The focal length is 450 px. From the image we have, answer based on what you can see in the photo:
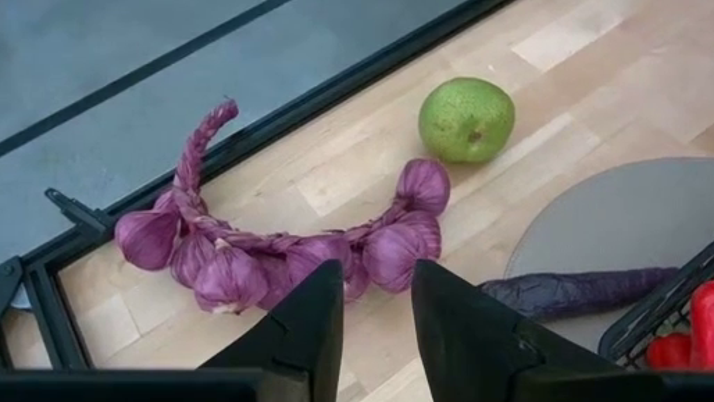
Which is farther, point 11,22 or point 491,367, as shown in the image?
point 11,22

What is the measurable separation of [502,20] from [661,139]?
0.703ft

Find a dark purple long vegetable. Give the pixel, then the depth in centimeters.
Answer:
(578, 287), 33.6 centimeters

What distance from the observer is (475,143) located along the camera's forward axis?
0.393 meters

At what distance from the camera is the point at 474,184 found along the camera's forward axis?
1.381 ft

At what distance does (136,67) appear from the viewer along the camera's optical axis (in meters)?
1.844

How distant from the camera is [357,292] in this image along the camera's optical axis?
1.079 feet

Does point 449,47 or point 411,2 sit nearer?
point 449,47

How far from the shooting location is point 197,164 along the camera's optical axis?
1.251 ft

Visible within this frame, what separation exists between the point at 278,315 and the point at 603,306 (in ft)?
1.101

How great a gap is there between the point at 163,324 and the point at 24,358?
0.378 ft

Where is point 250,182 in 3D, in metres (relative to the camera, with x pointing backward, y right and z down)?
(-0.431, -0.103, -0.017)

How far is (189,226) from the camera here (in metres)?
0.352

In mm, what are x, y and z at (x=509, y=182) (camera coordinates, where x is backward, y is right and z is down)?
(-421, 139, -17)

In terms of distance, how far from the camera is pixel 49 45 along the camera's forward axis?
6.403ft

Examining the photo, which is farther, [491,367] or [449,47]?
[449,47]

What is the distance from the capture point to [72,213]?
38.6cm

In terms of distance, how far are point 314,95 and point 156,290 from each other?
0.793ft

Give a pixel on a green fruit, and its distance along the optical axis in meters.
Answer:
(467,118), 0.379 meters
